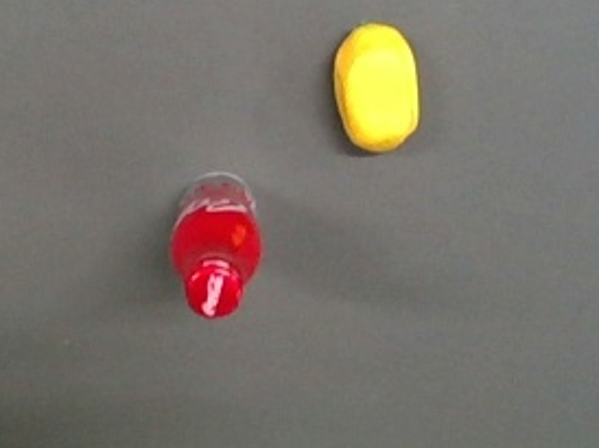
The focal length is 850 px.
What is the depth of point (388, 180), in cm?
58.0
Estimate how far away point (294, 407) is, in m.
0.615
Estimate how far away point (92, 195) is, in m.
0.586
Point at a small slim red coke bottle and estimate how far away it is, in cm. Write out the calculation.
Pixel: (217, 245)
Edge pixels: (171, 245), (261, 245)
Size in pixels = 261 - 171 = 90 px
Actual size ≈ 4.9 cm
Distance from the camera = focal length · actual size / size in pixels = 850 · 4.9 / 90 = 46.3 cm
